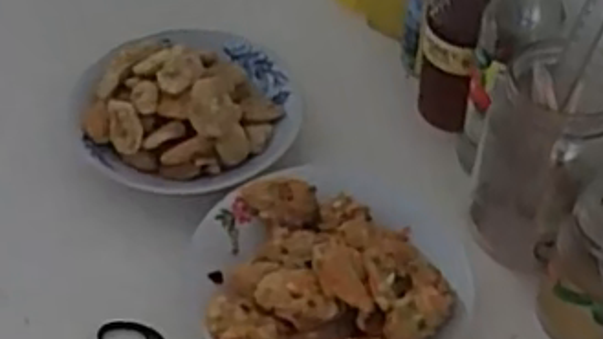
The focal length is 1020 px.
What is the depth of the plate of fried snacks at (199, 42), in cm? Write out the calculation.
Opposite edges: (76, 112), (302, 112)
Physical span ≈ 19.3 cm
Apparent span = 302 - 76 = 226 px
Depth = focal length × physical span / apparent span = 1020 × 19.3 / 226 = 87.1 cm
